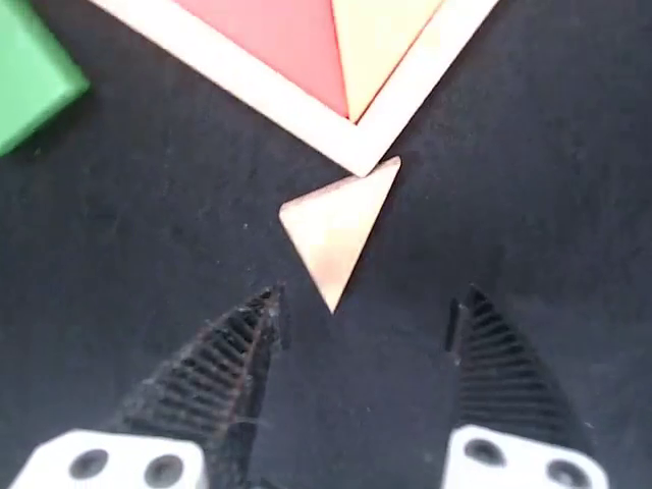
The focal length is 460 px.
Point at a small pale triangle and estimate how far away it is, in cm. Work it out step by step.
Location: (337, 229)
Edges: (291, 200), (367, 235)
Apparent size = sqrt((367 - 291)**2 + (235 - 200)**2) = 84 px
True size ~ 2.3 cm
Distance from the camera = focal length * true size / apparent size = 460 * 2.3 / 84 = 12.6 cm
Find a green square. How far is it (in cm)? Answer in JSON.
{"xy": [31, 88], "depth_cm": 11.2}
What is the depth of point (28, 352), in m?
0.16
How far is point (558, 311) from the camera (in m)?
0.14
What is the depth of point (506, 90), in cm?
11.3
